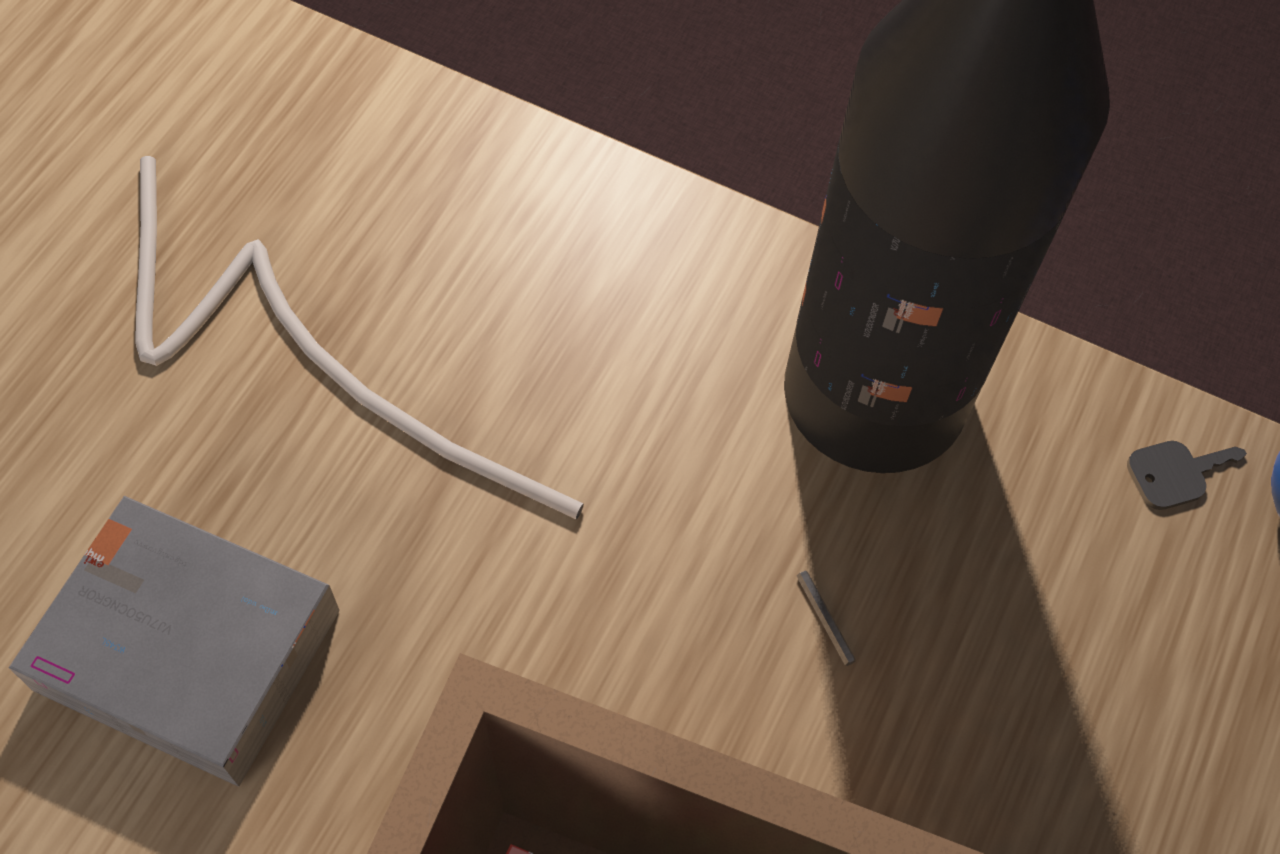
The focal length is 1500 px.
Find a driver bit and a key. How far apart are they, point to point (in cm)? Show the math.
Driver bit: at (826, 618), depth ≈ 56.0 cm
Key: at (1174, 472), depth ≈ 59.5 cm
Gap in the image plane ≈ 15.2 cm
Depth gap = 59.5 − 56.0 = 3.5 cm
Total distance = √(gap in the image plane² + depth gap²) = √(15.2² + 3.5²) = 15.6 cm
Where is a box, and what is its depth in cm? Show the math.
Location: (178, 639)
Edge pixels: (65, 584), (293, 690)
Apparent size = √((293 − 65)² + (690 − 584)²) = 251 px
True size ≈ 8.9 cm
Depth = focal length × true size ÷ apparent size = 1500 × 8.9 ÷ 251 = 53.2 cm
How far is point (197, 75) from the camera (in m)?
0.678
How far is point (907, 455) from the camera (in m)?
0.581
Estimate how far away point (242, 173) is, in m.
0.653
